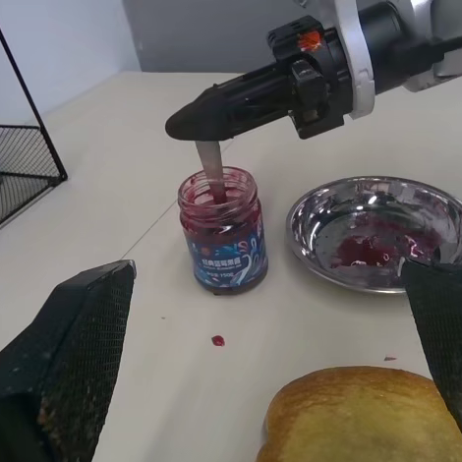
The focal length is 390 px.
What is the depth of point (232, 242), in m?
0.26
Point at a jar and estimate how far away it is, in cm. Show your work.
Position in the image: (224, 238)
Edges: (186, 239), (263, 223)
Size in the image = √((263 − 186)² + (239 − 223)²) = 79 px
Real size ≈ 5.4 cm
Distance from the camera = focal length × real size / size in the image = 390 × 5.4 / 79 = 26.7 cm
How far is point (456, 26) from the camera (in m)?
0.20
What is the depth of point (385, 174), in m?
0.39
